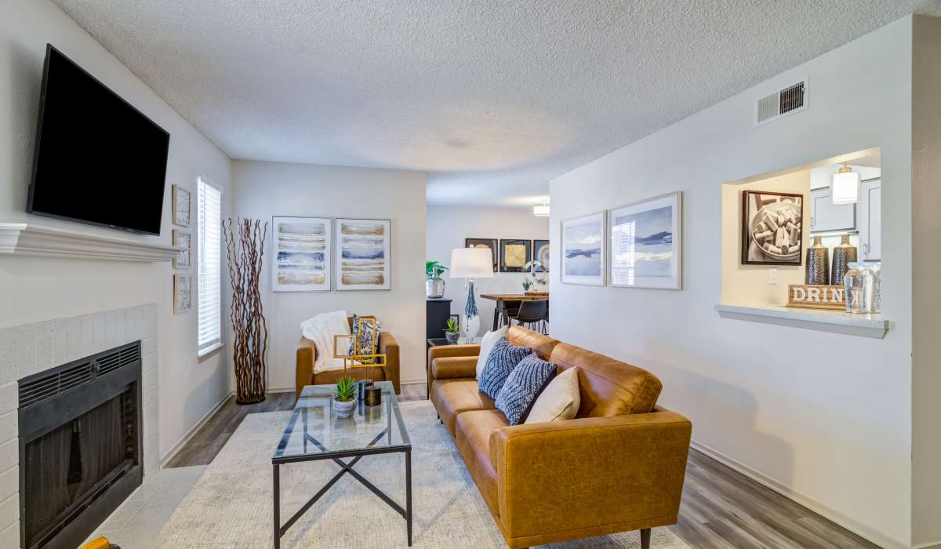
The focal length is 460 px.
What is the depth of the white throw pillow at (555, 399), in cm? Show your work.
Opposite edges: (571, 366), (571, 419)
Actual size ≈ 26.2 cm
Size in the image = 419 - 366 = 53 px
Distance = focal length * actual size / size in the image = 460 * 26.2 / 53 = 227.4 cm
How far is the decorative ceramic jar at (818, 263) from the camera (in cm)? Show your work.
Opposite edges: (817, 236), (817, 285)
Actual size ≈ 32.4 cm
Size in the image = 285 - 236 = 49 px
Distance = focal length * actual size / size in the image = 460 * 32.4 / 49 = 304.2 cm
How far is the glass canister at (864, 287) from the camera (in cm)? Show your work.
Opposite edges: (861, 261), (861, 313)
Actual size ≈ 27.3 cm
Size in the image = 313 - 261 = 52 px
Distance = focal length * actual size / size in the image = 460 * 27.3 / 52 = 241.5 cm
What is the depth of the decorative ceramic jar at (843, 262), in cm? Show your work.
Opposite edges: (847, 233), (842, 284)
Actual size ≈ 31.8 cm
Size in the image = sqrt((847 - 842)^2 + (284 - 233)^2) = 51 px
Distance = focal length * actual size / size in the image = 460 * 31.8 / 51 = 286.8 cm
